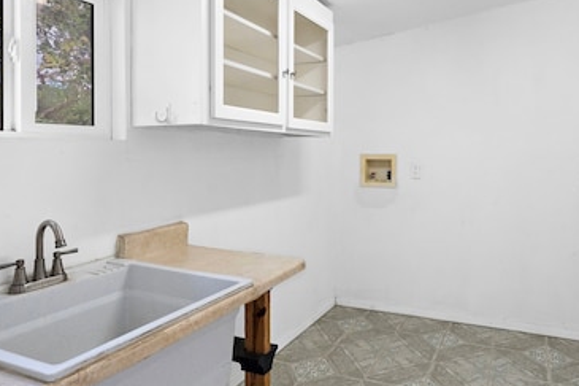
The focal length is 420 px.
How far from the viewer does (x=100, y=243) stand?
1.71 m

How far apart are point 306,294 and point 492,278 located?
130 centimetres

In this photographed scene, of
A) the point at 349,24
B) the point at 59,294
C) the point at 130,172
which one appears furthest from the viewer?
the point at 349,24

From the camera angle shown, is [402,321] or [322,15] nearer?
[322,15]

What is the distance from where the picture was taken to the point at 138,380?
118 cm

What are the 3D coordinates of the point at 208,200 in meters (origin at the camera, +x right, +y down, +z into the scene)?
(-0.36, 0.03, 2.16)

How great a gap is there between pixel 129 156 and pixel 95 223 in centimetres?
27

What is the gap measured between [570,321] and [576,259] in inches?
16.3

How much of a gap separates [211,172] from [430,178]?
1.62m

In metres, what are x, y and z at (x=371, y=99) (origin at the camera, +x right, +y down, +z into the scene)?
(0.65, -0.73, 3.15)

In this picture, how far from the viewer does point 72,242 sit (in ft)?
5.36

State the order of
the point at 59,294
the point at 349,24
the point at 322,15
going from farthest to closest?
the point at 349,24 > the point at 322,15 > the point at 59,294

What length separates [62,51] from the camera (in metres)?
1.63

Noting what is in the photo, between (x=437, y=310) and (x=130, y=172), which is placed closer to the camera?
(x=130, y=172)

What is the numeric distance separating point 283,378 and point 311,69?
1.68 m

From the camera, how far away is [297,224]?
9.56ft

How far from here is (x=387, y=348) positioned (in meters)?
2.66

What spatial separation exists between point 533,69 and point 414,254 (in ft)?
5.14

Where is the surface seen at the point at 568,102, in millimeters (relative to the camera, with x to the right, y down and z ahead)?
(1826, -586, 2437)

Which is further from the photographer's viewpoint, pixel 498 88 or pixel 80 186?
pixel 498 88

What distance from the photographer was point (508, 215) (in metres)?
2.71

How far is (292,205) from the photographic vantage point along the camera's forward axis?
2846 millimetres

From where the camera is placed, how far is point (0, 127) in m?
1.51
